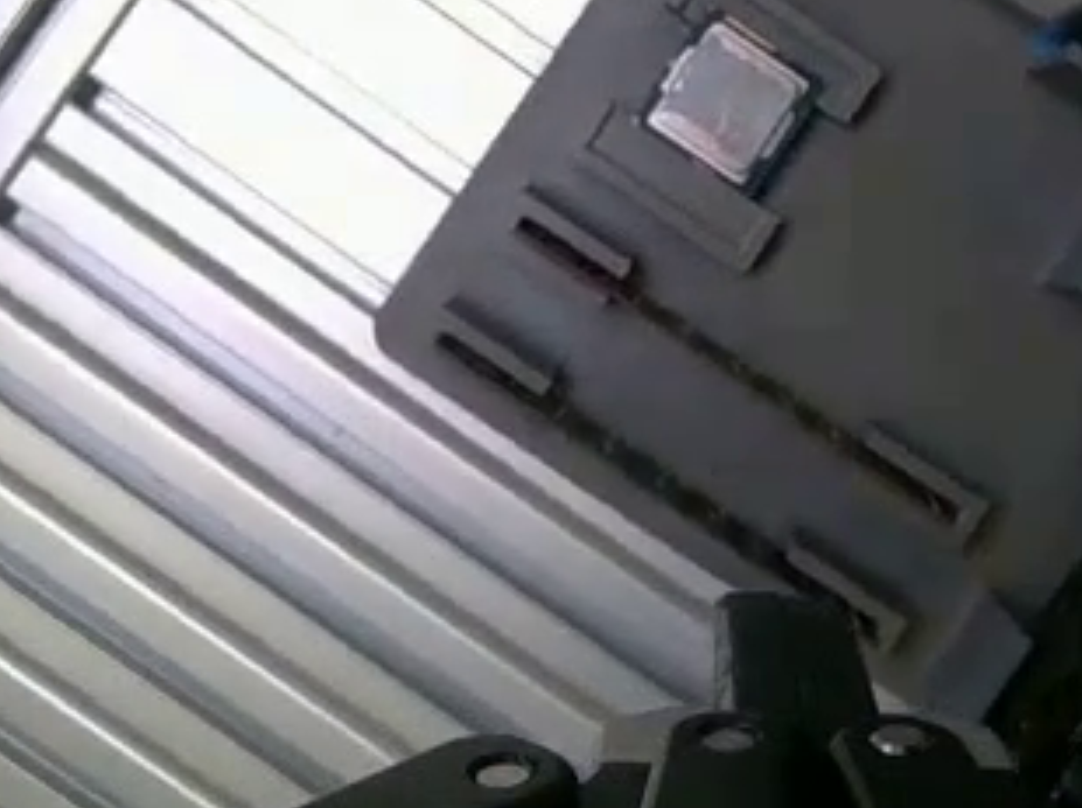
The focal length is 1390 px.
<question>Would a 7 centimeters slot accommodate the processor chip located at 726,106 widthwise?</question>
<answer>Yes</answer>
<question>camera to the processor chip located at 726,106 distance pls</question>
<answer>Roughly 35.7 centimeters.</answer>
